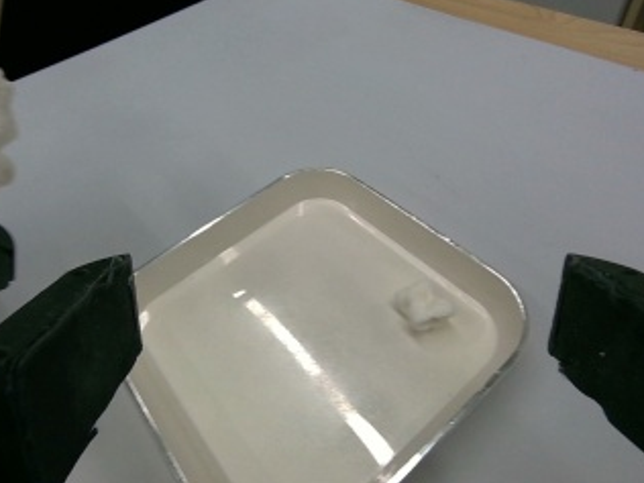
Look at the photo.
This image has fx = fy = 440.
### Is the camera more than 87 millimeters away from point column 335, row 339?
yes

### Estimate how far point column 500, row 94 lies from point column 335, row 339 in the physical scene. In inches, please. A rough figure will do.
9 inches

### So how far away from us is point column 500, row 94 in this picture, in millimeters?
313 millimeters

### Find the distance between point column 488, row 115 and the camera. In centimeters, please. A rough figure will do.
30 centimeters

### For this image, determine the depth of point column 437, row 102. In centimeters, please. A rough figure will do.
32 centimeters

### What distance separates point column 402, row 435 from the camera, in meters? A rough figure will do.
0.17 meters

